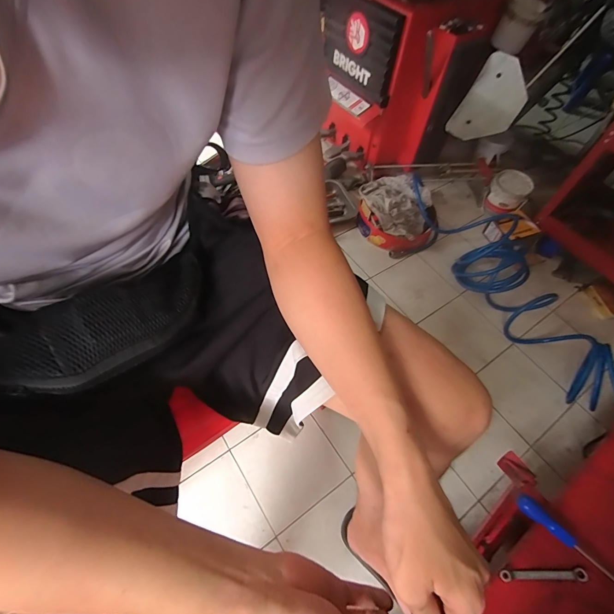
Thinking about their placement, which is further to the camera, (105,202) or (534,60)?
(534,60)

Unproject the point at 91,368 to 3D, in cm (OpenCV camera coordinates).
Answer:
(-17.8, 5.1, 28.2)

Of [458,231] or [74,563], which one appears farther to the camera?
[458,231]

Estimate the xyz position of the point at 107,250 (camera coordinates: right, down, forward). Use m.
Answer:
(-0.200, -0.057, 0.341)

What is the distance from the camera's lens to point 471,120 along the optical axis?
40.24 inches

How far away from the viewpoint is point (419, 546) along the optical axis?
23.9 cm

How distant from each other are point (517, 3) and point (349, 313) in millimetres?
1275

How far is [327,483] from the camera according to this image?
75.5cm

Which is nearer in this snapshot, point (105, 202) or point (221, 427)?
point (105, 202)

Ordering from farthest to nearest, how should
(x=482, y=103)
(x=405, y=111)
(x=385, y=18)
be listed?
1. (x=405, y=111)
2. (x=482, y=103)
3. (x=385, y=18)

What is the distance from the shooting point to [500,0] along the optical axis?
0.97 m

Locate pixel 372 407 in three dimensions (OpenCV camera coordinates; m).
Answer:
(0.053, 0.082, 0.280)

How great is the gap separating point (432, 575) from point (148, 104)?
1.177 ft

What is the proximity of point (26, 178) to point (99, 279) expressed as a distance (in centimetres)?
16.2

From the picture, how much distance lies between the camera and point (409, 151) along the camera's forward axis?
1.20 meters

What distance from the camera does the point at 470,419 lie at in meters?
0.32

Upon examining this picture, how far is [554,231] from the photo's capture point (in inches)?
42.19

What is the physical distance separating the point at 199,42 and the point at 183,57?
13 millimetres

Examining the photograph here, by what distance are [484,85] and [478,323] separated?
0.70 meters

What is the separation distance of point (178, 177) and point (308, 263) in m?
0.13

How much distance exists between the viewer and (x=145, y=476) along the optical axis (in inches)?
14.84

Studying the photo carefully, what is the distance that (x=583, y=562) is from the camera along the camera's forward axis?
530mm

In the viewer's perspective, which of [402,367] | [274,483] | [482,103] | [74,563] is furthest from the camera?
[482,103]
